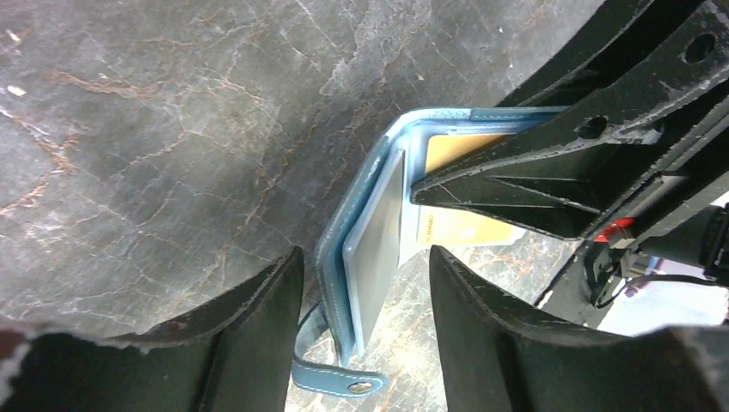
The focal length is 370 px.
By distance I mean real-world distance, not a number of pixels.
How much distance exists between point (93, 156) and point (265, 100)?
66mm

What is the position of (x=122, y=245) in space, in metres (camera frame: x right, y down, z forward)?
(-0.094, 0.015, 0.139)

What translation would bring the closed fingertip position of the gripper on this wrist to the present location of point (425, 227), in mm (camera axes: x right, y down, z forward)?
(31, -8, 50)

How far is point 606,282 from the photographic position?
14.46 inches

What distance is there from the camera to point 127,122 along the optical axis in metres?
0.132

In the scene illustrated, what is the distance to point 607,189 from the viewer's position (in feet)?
0.484

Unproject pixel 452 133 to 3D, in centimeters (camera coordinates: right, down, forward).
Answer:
(3.2, -2.9, 14.7)

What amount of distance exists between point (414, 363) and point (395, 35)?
0.201m

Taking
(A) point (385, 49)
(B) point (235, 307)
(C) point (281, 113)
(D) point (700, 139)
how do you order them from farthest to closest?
(A) point (385, 49)
(C) point (281, 113)
(D) point (700, 139)
(B) point (235, 307)

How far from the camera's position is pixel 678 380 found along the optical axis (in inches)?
1.29

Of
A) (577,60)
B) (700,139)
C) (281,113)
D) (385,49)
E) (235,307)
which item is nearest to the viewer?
(235,307)

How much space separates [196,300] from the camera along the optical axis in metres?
0.158

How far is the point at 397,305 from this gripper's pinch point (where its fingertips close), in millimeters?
89

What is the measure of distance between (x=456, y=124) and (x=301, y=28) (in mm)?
79

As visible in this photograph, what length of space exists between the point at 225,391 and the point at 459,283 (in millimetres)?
62

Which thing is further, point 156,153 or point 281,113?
point 281,113

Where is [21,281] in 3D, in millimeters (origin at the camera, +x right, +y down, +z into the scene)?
(-118, 25, 124)

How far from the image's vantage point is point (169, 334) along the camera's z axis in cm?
6.6

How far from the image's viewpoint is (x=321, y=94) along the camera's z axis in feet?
0.563

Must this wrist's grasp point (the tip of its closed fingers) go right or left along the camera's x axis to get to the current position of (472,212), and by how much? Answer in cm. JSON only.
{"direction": "right", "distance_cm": 4.9}

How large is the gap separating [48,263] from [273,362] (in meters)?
0.094

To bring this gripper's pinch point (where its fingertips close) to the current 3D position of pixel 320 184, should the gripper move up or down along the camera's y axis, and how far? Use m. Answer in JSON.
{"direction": "up", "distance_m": 0.030}

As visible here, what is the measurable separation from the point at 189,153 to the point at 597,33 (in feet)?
0.522

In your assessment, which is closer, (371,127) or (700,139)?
(700,139)

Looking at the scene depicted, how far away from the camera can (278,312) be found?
10.4 cm

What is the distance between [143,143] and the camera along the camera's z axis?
0.136 meters

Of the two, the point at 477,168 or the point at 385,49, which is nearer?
the point at 477,168
